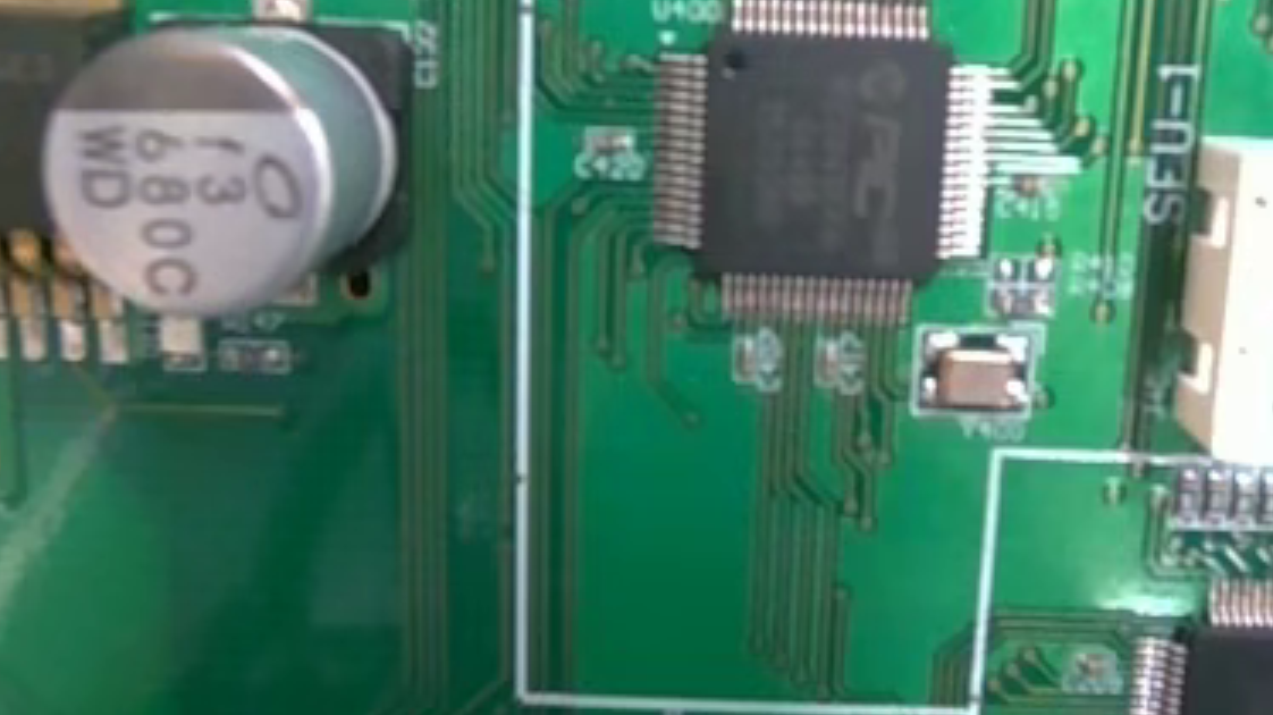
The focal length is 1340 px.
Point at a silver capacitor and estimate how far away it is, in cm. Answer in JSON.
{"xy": [175, 171], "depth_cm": 4.5}
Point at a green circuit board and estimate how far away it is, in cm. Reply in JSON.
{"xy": [621, 570], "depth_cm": 5.9}
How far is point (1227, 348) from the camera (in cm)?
5.4
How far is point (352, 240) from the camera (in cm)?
5.2
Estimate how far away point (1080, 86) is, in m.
0.06
